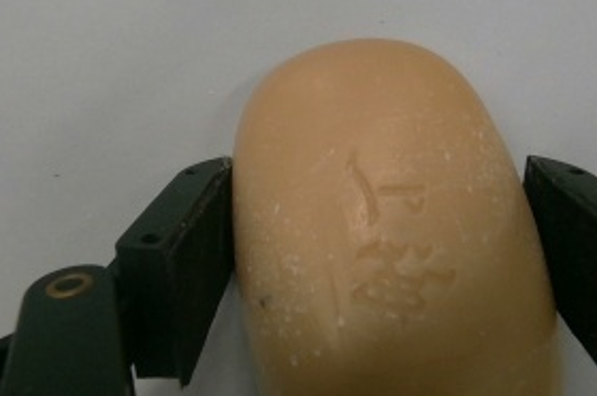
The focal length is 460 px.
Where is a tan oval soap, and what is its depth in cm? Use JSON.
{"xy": [399, 305], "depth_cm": 6.6}
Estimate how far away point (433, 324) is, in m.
0.066
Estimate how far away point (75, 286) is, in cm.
6.5
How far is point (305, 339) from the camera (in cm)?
6.7
